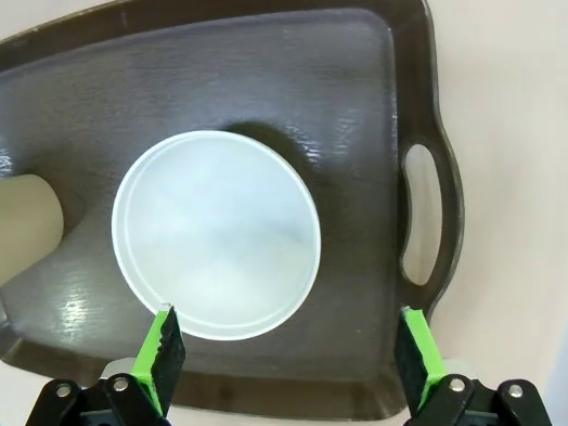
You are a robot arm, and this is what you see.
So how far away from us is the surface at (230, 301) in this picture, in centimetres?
23.6
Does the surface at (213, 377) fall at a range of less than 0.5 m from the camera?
Yes.
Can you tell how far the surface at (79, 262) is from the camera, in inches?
10.9
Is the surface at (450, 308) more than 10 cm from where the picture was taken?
Yes.
